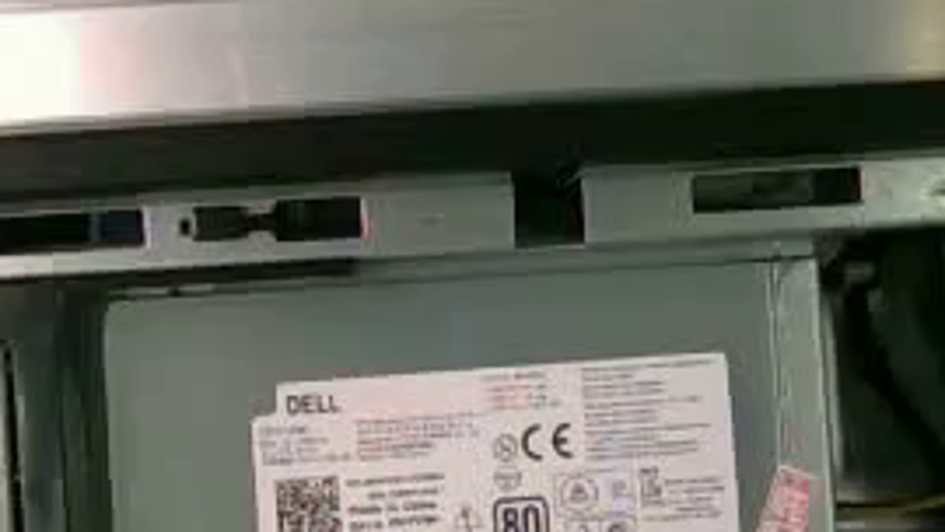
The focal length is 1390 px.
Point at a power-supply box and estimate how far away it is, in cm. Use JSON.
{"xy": [439, 523], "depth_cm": 22.3}
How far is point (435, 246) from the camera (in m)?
0.215
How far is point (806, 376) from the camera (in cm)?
22.4
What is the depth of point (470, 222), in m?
0.214
